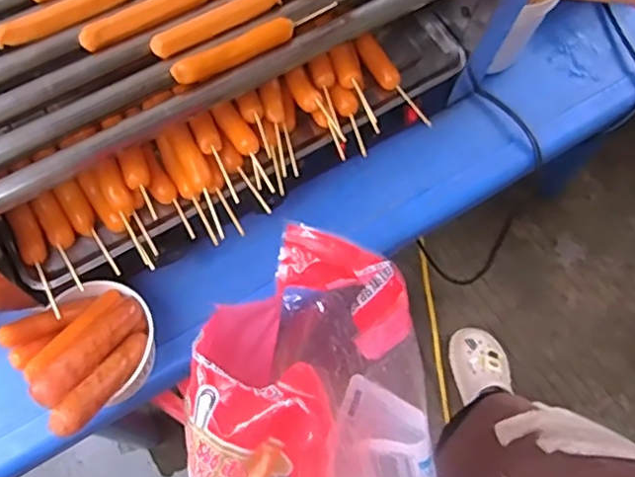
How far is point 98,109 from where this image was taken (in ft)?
1.662

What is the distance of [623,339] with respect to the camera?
1.351 m

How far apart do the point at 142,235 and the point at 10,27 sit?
21.0 cm

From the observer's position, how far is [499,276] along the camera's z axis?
135.9 centimetres

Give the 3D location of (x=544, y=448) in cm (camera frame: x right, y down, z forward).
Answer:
(19.4, 17.9, 55.5)

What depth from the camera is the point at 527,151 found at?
70.4 cm

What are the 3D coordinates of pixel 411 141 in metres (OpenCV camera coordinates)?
(0.105, -0.111, 0.684)

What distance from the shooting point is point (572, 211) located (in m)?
1.447

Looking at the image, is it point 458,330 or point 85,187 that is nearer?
point 85,187

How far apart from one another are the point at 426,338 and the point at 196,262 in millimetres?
764

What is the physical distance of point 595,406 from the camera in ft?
4.196

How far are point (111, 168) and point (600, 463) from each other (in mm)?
446

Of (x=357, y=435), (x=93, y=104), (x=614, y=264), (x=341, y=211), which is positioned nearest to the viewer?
(x=357, y=435)

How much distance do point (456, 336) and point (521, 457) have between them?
0.736m

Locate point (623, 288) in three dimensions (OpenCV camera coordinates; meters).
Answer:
(0.673, 0.106, 1.397)

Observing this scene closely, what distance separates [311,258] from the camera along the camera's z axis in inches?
19.02

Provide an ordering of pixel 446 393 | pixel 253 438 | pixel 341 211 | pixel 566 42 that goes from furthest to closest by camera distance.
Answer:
1. pixel 446 393
2. pixel 566 42
3. pixel 341 211
4. pixel 253 438

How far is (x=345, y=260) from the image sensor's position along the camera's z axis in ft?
1.520

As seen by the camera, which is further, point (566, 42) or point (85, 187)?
point (566, 42)

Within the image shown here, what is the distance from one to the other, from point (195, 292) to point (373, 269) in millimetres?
293

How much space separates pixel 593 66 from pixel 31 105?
25.73 inches

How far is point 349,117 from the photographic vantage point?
572 mm

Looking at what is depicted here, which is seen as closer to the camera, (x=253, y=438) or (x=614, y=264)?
(x=253, y=438)
